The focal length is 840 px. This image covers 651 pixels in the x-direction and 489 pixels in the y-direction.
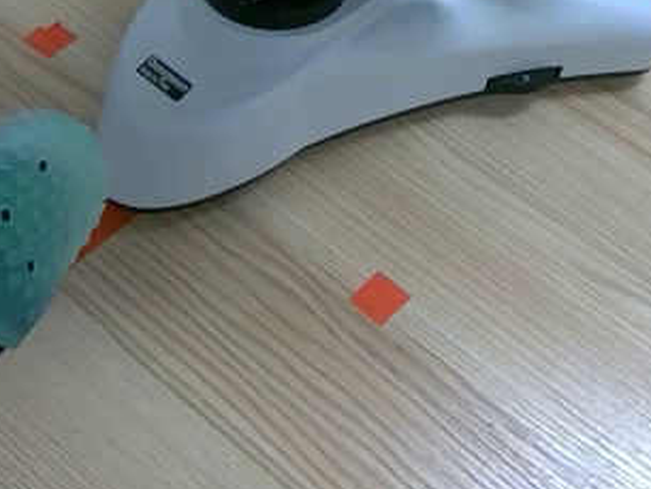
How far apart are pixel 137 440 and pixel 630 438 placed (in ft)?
0.64

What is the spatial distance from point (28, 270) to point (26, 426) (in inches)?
9.56

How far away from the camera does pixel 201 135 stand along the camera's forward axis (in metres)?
0.35

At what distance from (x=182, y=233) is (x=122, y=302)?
0.04 meters

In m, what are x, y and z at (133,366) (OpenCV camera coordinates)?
(-0.074, 0.047, 0.349)

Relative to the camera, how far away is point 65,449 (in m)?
0.33

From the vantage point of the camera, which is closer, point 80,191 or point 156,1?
point 80,191

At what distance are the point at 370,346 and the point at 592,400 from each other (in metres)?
0.10

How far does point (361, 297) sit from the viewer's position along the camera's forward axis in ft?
1.20

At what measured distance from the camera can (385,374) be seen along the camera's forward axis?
350 mm

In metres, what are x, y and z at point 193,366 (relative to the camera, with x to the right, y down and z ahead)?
(-0.051, 0.047, 0.349)

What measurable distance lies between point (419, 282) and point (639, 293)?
10.2 centimetres

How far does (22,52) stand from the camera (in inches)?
16.91

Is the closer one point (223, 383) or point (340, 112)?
point (223, 383)

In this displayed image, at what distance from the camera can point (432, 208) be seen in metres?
0.39

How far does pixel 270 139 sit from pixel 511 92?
13.8cm

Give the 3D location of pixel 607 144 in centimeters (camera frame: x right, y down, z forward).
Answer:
(14.6, -5.1, 41.7)

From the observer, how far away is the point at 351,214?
15.29 inches

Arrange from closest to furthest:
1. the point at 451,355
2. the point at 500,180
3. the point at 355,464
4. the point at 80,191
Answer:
the point at 80,191
the point at 355,464
the point at 451,355
the point at 500,180

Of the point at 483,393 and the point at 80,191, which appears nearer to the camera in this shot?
the point at 80,191

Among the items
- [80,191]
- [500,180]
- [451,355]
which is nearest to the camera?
[80,191]

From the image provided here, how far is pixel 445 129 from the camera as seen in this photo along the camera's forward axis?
41.7 cm

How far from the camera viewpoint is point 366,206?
1.285 ft
